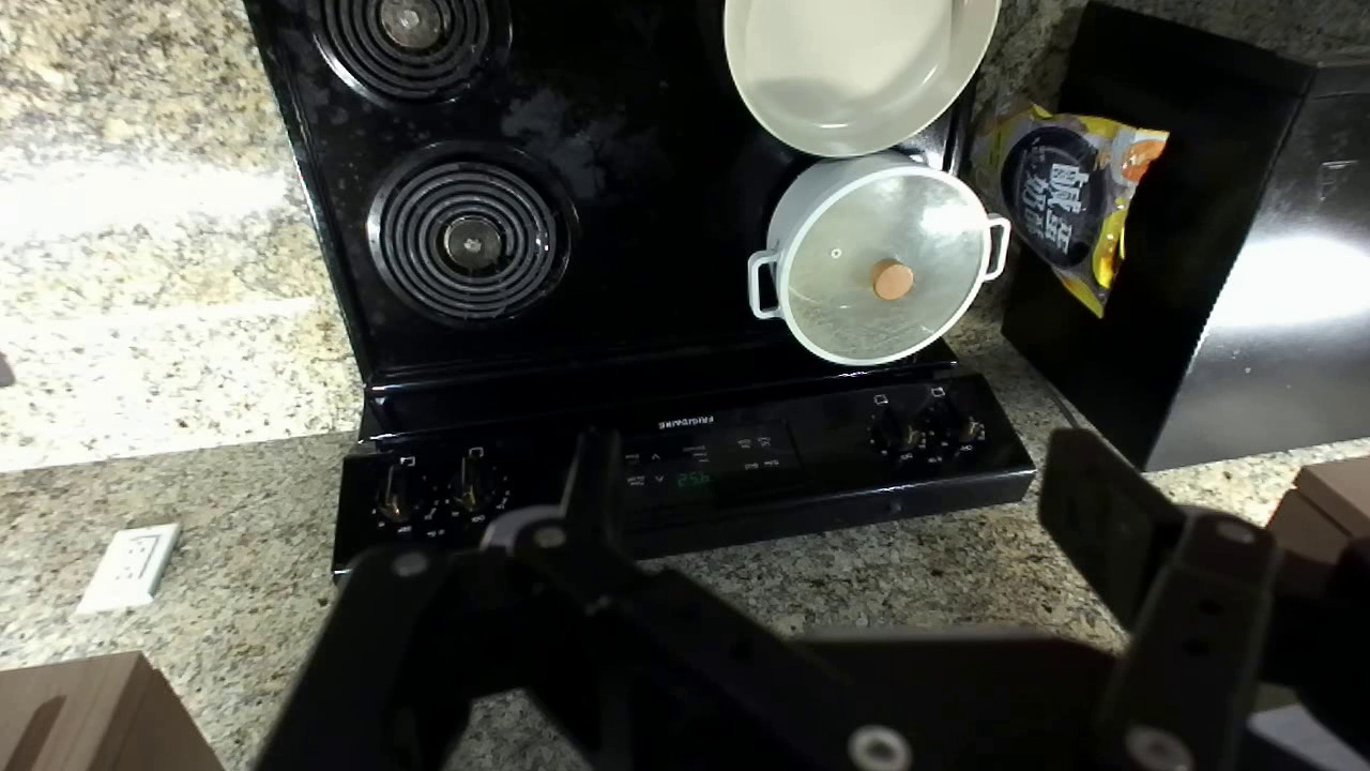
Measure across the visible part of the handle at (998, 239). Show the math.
Real span ≈ 7.1 cm
Edge pixels: (994, 279), (1001, 217)
Span in pixels = √((1001 - 994)² + (279 - 217)²) = 62 px
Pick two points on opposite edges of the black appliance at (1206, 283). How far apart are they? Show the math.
Real span ≈ 45.2 cm
Edge pixels: (1167, 467), (1258, 49)
Span in pixels = √((1258 - 1167)² + (467 - 49)²) = 428 px
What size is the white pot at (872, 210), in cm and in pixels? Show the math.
Real span ≈ 22.7 cm
Edge pixels: (816, 354), (932, 170)
Span in pixels = √((932 - 816)² + (354 - 170)²) = 218 px
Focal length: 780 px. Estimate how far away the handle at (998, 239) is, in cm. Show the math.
Distance from the camera = focal length × real span / span in pixels = 780 × 7.1 / 62 = 89.3 cm
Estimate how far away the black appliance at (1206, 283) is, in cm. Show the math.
Distance from the camera = focal length × real span / span in pixels = 780 × 45.2 / 428 = 82.4 cm
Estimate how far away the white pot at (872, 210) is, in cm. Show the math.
Distance from the camera = focal length × real span / span in pixels = 780 × 22.7 / 218 = 81.2 cm
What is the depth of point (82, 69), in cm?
75.3
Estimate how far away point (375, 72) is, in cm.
74.7
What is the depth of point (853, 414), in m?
0.965
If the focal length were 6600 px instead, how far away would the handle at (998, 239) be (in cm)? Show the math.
Distance from the camera = focal length × real span / span in pixels = 6600 × 7.1 / 62 = 755.8 cm
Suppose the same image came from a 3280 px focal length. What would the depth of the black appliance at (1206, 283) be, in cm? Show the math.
Distance from the camera = focal length × real span / span in pixels = 3280 × 45.2 / 428 = 346.4 cm
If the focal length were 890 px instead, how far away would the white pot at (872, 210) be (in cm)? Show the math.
Distance from the camera = focal length × real span / span in pixels = 890 × 22.7 / 218 = 92.7 cm
